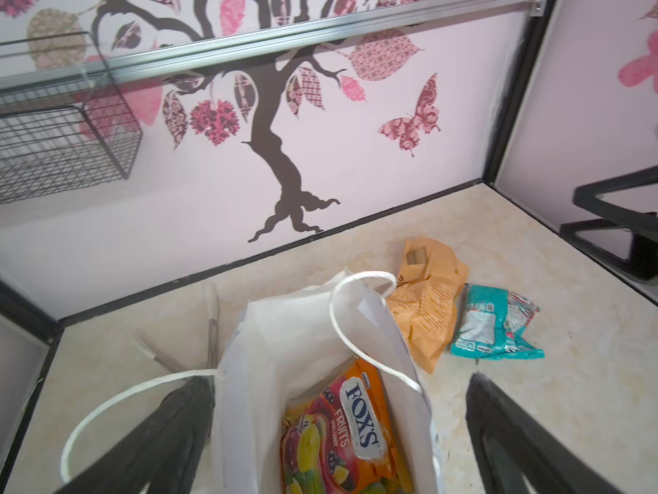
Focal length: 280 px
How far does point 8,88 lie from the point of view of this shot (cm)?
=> 37.0 cm.
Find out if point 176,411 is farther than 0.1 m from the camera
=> Nope.
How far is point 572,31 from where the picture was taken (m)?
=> 0.548 m.
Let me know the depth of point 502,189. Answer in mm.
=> 842 mm.
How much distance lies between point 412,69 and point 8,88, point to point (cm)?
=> 67.6 cm.
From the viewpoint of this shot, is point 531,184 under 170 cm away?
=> Yep.
